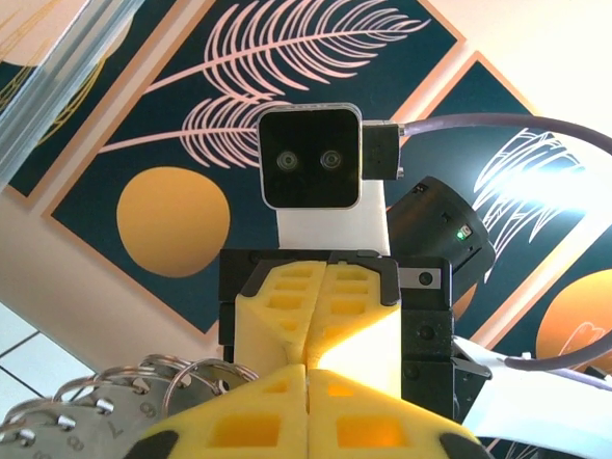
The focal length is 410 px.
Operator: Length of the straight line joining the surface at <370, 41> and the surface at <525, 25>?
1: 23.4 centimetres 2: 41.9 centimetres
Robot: 1
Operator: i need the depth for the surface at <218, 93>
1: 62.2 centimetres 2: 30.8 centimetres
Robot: 1
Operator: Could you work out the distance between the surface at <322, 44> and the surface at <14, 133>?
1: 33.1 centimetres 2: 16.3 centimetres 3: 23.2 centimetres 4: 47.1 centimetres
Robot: 4
